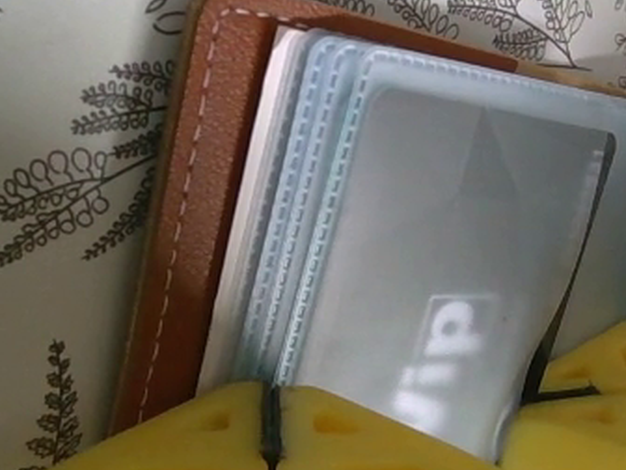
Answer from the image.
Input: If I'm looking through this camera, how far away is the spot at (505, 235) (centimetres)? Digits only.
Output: 11.6
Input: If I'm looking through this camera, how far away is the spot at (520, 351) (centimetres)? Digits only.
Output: 12.8
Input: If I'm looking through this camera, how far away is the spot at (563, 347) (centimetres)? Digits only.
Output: 14.1
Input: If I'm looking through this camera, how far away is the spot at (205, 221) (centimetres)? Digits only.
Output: 8.5
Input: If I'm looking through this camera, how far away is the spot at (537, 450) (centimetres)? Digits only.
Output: 12.7
